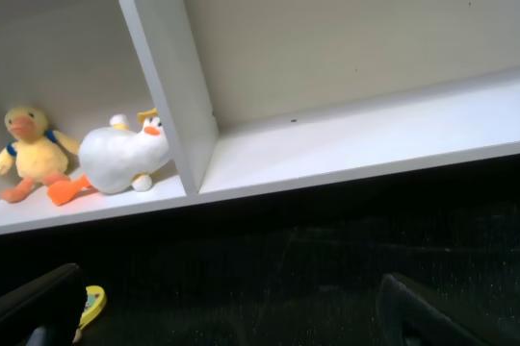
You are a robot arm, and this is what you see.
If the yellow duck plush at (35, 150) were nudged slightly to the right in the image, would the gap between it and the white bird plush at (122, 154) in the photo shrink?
yes
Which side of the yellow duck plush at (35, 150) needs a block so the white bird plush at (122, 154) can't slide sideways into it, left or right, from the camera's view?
right
